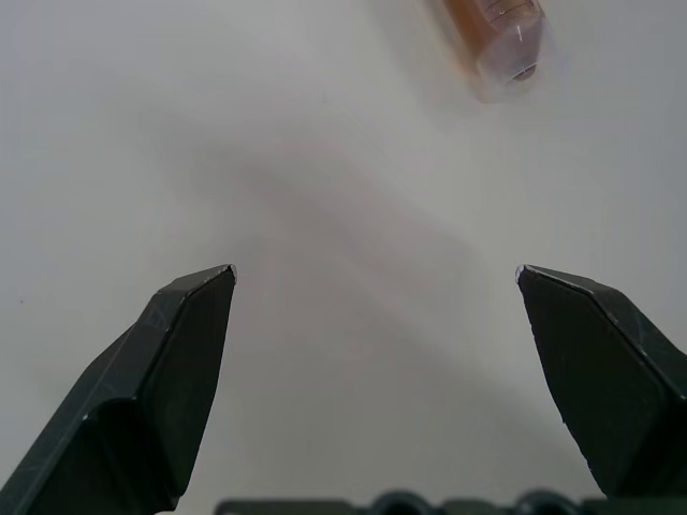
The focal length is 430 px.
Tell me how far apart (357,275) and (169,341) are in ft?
0.267

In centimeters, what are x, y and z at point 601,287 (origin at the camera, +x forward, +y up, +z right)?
(7.8, -0.5, 4.8)

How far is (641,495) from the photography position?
0.210 ft

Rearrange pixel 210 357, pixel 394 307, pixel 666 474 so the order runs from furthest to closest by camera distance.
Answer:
1. pixel 394 307
2. pixel 210 357
3. pixel 666 474

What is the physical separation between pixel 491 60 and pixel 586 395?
0.123 m

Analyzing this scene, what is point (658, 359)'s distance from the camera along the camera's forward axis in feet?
0.204

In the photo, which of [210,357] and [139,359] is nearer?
[139,359]

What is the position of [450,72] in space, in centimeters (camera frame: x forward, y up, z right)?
(15.2, 6.8, 3.9)

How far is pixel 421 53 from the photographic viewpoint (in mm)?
154

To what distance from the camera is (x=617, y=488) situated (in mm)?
67

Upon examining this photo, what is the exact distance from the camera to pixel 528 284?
9.6 centimetres

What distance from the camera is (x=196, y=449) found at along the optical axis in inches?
2.95

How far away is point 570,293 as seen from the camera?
0.262 feet

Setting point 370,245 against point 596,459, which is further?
point 370,245

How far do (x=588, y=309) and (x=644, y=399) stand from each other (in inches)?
0.68

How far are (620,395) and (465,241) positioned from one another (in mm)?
78

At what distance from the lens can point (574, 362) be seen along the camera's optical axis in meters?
0.079

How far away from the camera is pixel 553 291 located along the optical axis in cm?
8.6

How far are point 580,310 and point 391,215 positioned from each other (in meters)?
0.077

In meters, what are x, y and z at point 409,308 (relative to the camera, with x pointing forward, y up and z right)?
(0.135, -0.015, 0.021)

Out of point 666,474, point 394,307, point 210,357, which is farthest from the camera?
point 394,307

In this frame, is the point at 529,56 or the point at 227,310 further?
the point at 529,56

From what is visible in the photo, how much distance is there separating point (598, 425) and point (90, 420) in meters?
0.080
